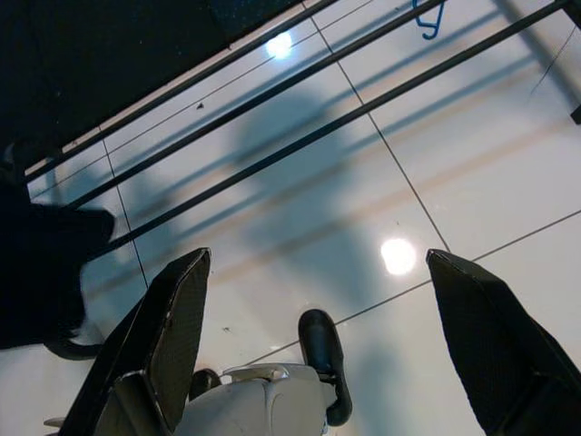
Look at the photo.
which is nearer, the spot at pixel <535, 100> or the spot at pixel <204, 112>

Closer: the spot at pixel <535, 100>

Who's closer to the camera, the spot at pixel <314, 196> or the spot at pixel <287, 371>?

The spot at pixel <287, 371> is the nearer one.

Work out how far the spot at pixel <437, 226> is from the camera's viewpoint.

Its depth is about 63.2 cm.

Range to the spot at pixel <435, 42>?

I'd estimate 67.5 cm.

